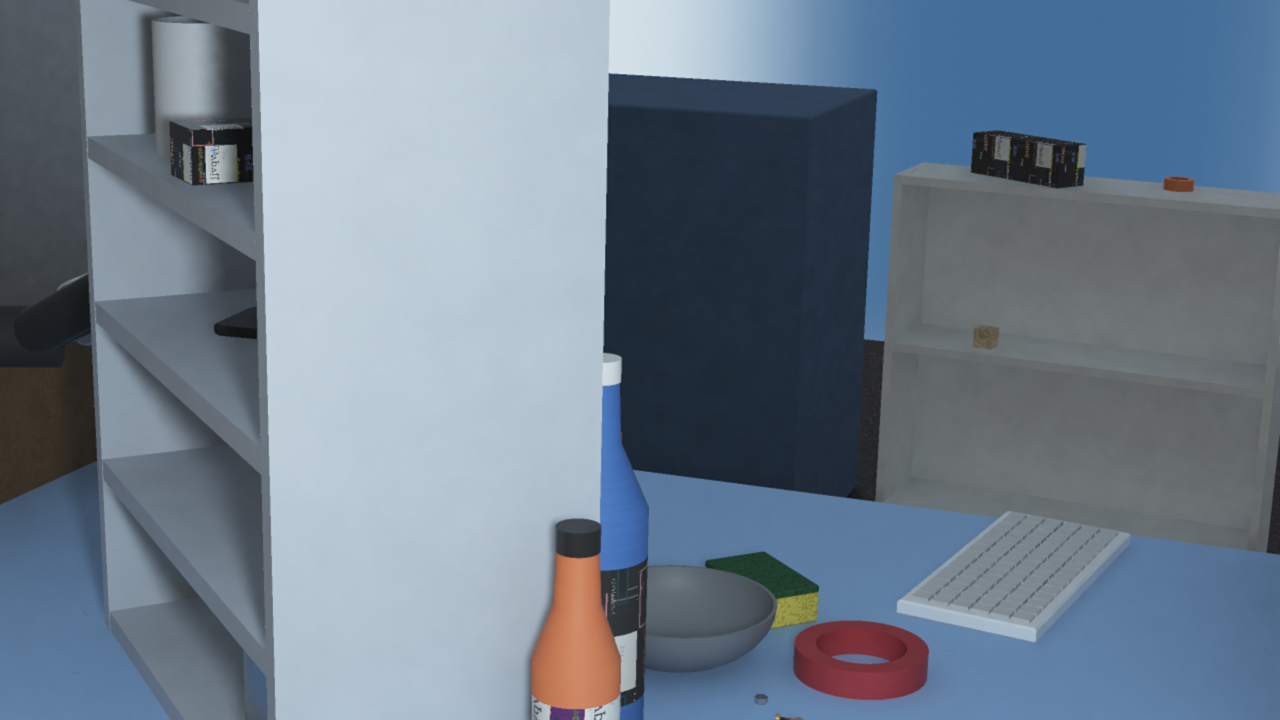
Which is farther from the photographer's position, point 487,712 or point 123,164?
point 123,164

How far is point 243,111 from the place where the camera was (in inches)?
57.15

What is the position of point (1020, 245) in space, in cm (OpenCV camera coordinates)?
(68.7, -20.7, 346.3)

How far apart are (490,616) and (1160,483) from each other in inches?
94.46

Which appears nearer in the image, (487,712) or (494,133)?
(494,133)

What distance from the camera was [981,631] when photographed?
1.703 metres

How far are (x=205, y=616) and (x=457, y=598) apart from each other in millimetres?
460

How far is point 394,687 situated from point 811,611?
1.796 ft

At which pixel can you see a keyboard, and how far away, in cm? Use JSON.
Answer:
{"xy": [1015, 576], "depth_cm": 179.2}

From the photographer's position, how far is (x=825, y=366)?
13.696 feet

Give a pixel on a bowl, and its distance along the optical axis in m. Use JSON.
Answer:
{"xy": [703, 614], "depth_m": 1.688}

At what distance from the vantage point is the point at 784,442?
400.3 centimetres

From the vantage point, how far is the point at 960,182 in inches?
130.19

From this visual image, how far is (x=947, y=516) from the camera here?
79.12 inches

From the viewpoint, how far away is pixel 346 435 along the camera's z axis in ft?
3.951

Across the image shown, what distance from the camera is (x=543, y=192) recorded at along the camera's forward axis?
1231 mm

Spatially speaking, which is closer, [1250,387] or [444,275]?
[444,275]

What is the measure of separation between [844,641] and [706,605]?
129 millimetres

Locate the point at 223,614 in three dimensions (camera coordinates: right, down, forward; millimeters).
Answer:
(-286, 175, 1318)
